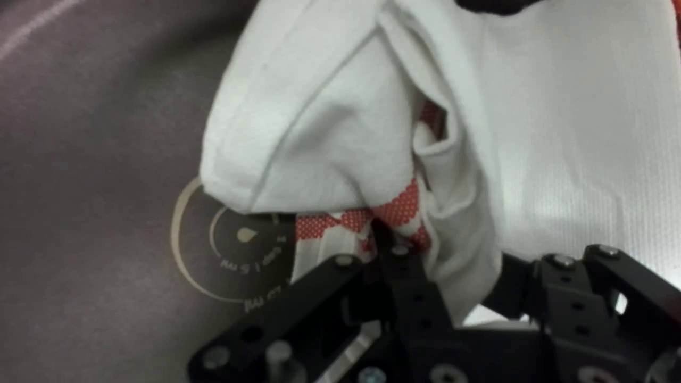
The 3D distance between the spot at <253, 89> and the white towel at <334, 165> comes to 3.7 centimeters.
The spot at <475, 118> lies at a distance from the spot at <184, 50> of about 11.6 centimeters.
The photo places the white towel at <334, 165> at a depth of 13.4 centimeters.
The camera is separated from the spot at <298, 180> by 13.5 centimeters.
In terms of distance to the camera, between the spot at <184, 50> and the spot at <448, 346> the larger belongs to the spot at <184, 50>.
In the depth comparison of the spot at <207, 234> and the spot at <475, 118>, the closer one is the spot at <475, 118>.
